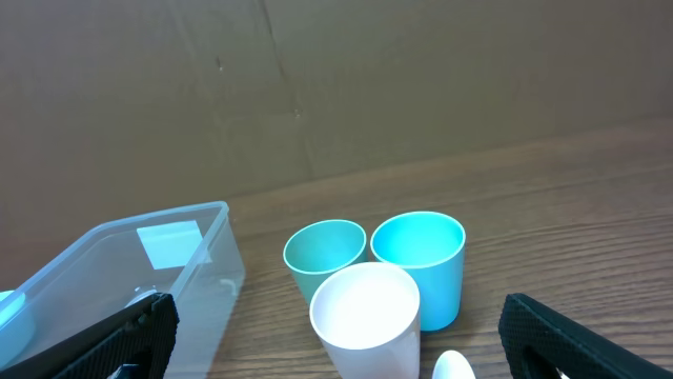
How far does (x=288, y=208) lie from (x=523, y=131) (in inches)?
16.26

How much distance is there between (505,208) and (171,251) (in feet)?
1.38

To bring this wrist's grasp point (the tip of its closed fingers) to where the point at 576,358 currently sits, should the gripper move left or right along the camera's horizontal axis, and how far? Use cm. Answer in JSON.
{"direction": "right", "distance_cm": 4.7}

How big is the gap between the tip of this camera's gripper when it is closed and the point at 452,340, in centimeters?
22.9

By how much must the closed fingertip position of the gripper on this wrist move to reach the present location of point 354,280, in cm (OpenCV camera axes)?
(1.6, 3.4, 15.9)

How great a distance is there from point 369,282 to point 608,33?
539 millimetres

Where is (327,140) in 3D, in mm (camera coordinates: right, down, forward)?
(-10, -83, 599)

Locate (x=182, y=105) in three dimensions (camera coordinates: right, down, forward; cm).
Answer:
(-26.1, -14.2, 58.6)

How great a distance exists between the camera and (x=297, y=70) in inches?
21.58

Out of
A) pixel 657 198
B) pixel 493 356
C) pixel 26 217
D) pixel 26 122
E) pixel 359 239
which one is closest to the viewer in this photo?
pixel 493 356

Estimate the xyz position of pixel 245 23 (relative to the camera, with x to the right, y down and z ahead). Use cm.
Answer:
(-13.5, -25.2, 52.1)

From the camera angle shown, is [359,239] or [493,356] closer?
[493,356]

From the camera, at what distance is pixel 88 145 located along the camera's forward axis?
0.63 metres

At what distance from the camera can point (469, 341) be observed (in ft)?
0.91

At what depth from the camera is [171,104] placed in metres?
0.59

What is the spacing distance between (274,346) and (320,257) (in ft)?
0.30

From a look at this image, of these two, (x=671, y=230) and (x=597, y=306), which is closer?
(x=597, y=306)

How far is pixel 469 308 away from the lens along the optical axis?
305mm

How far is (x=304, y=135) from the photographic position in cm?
59.7

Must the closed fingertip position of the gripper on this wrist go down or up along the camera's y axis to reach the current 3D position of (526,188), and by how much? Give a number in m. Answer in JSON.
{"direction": "up", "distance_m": 0.034}

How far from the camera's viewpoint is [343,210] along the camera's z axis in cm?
51.6

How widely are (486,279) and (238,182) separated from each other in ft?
1.54

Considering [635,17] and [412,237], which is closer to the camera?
[412,237]

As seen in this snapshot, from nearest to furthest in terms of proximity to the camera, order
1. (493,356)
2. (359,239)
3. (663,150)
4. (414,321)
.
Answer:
(414,321) → (493,356) → (359,239) → (663,150)

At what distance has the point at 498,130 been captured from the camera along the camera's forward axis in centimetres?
57.2

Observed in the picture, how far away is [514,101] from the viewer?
0.55 metres

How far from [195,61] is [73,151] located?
312 millimetres
